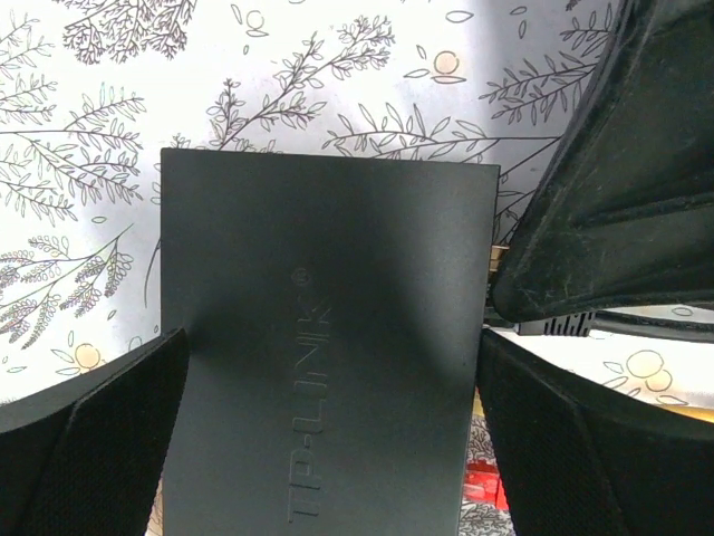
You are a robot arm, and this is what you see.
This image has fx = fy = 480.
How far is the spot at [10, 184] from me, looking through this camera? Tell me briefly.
Seen from the camera, the spot at [10, 184] lies at a depth of 17.6 centimetres.
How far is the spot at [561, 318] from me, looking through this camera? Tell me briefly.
Seen from the camera, the spot at [561, 318] lies at a depth of 14.8 centimetres.
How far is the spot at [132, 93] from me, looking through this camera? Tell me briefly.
Seen from the camera, the spot at [132, 93] lies at a depth of 16.6 centimetres.
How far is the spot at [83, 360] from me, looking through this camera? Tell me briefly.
Seen from the camera, the spot at [83, 360] lies at a depth of 18.4 centimetres.
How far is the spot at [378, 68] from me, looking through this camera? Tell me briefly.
Seen from the camera, the spot at [378, 68] lies at a depth of 15.6 centimetres.
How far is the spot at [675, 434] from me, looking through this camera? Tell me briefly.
Seen from the camera, the spot at [675, 434] lies at a depth of 6.5 centimetres.
